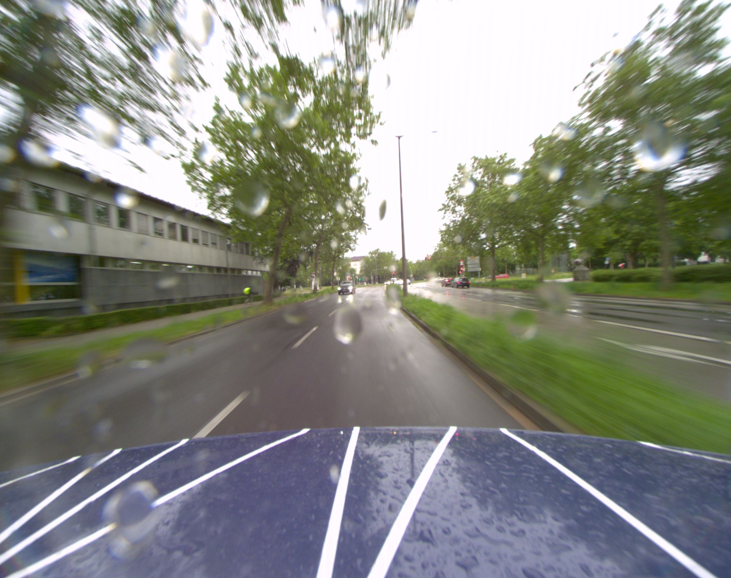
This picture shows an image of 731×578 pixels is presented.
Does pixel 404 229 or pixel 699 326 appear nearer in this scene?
pixel 699 326

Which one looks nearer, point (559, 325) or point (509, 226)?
point (559, 325)

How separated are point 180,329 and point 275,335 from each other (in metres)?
4.21

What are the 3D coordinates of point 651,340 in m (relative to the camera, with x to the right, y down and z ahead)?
(6.59, 1.18, 6.83)

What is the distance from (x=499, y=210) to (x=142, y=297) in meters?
30.9

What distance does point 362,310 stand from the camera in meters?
15.4

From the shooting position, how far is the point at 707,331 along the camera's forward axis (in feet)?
24.3

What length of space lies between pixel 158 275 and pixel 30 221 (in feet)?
67.7

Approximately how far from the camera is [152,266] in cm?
2531

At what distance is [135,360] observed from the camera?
21.2 ft

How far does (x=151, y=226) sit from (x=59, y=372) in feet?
66.2

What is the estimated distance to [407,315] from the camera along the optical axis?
12.7 m

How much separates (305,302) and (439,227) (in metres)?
29.1

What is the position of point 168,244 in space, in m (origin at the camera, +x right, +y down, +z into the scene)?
(-16.05, -3.61, 22.76)

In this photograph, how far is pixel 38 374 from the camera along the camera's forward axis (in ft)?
17.0

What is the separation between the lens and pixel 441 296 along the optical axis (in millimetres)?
23612

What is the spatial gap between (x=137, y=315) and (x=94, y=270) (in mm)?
5654

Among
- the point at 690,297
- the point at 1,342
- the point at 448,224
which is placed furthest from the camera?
the point at 448,224

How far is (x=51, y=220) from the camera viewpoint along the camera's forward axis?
185 inches

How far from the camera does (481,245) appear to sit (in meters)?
39.4

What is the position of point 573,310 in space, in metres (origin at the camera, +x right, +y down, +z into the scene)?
(8.78, 0.89, 12.39)

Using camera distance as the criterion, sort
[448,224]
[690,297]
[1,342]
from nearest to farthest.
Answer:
1. [1,342]
2. [690,297]
3. [448,224]
